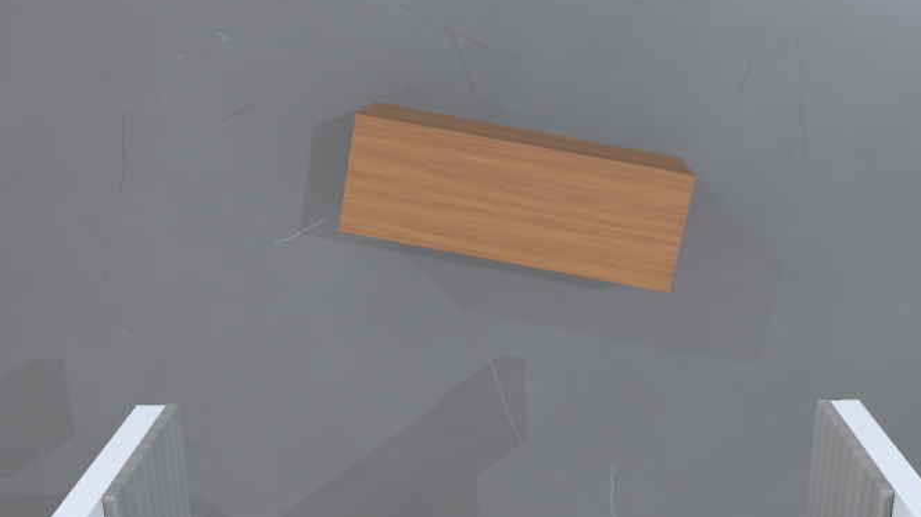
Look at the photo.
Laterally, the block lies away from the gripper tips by 0.4 centimeters right.
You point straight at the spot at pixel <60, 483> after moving 12.3 centimeters left and 6.8 centimeters down.
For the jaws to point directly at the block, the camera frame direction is up.
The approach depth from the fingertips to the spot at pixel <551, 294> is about 9.1 centimeters.
